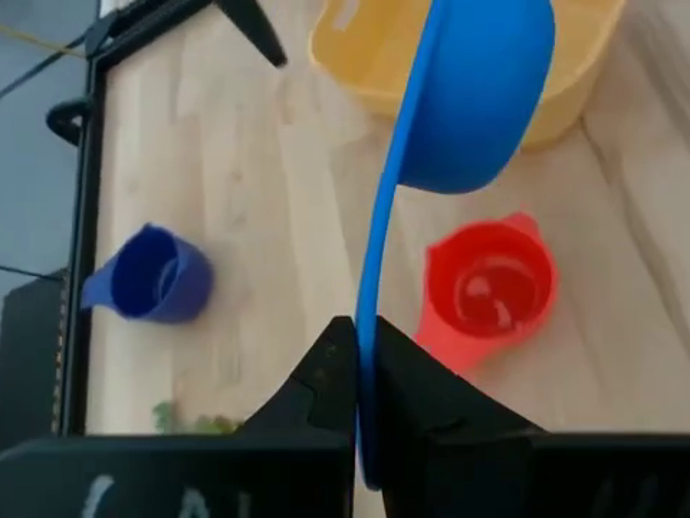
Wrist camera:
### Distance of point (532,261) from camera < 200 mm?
no

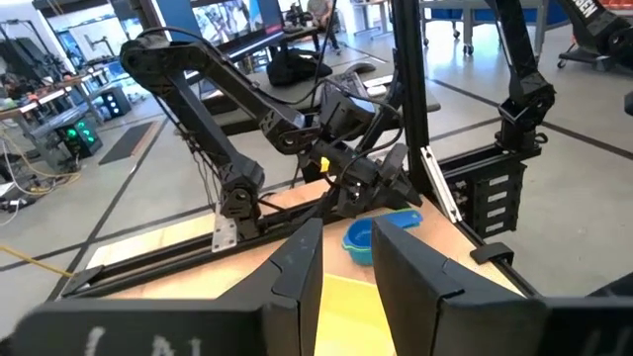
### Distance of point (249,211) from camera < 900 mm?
yes

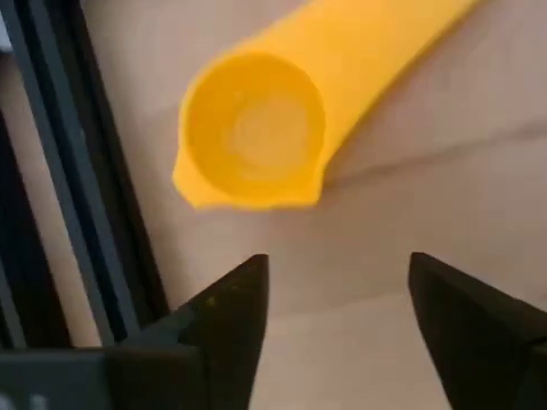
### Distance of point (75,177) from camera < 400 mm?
yes

